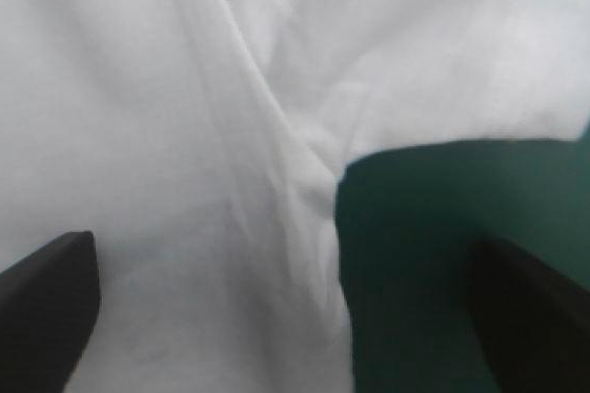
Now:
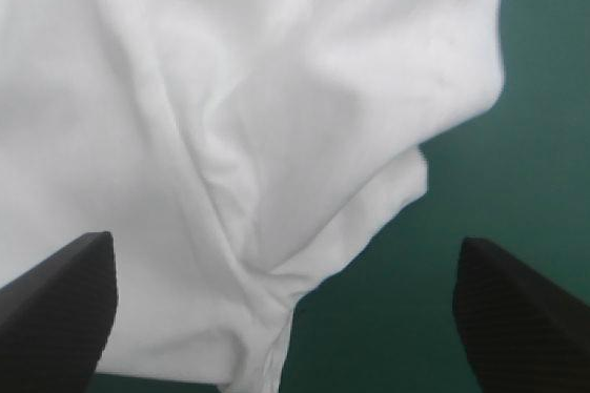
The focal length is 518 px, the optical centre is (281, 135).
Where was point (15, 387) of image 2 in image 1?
on the gripper
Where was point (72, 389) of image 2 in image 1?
on the gripper
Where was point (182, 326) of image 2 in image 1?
out of view
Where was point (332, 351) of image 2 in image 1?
out of view
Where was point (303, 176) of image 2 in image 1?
out of view
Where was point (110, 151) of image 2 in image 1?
out of view
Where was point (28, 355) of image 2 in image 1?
on the gripper
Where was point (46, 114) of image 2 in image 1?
out of view
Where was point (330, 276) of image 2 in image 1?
out of view
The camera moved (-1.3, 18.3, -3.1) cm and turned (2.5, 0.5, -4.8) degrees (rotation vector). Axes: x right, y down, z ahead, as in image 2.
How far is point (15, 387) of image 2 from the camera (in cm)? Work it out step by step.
Match in image 1: it moves with the camera, so can't triangulate
Depth by eye ≈ 8.0 cm
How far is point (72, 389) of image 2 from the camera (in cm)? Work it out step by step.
Match in image 1: it moves with the camera, so can't triangulate
Depth by eye ≈ 10.1 cm
